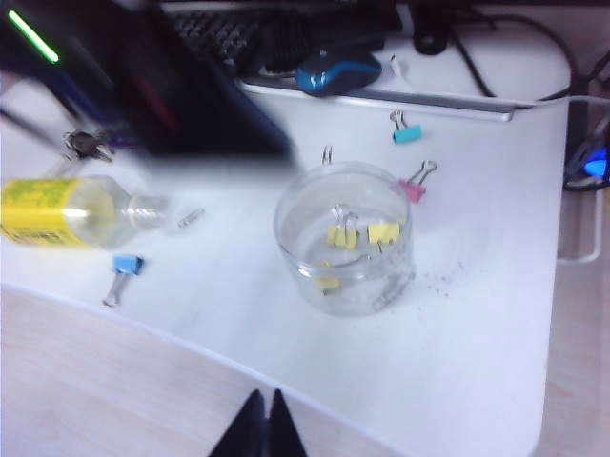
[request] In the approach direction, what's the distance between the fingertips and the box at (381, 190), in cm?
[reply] Approximately 24.3 centimeters
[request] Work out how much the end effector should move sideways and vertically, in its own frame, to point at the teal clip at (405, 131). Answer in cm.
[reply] Right: 9.3 centimeters, then down: 5.8 centimeters
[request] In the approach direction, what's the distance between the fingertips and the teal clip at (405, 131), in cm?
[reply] Approximately 34.2 centimeters
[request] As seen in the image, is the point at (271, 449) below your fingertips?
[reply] Yes
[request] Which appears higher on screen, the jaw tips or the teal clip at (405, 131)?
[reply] The teal clip at (405, 131)
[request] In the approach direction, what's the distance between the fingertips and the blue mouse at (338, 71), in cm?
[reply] Approximately 41.1 centimeters
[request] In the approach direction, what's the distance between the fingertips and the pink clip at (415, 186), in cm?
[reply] Approximately 28.7 centimeters
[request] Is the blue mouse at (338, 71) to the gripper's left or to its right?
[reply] Right
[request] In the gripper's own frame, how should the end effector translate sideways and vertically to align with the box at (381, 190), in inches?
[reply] Right: 2.3 inches, then down: 2.8 inches
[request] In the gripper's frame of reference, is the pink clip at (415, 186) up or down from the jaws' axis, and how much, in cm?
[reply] Down: 8.8 centimeters
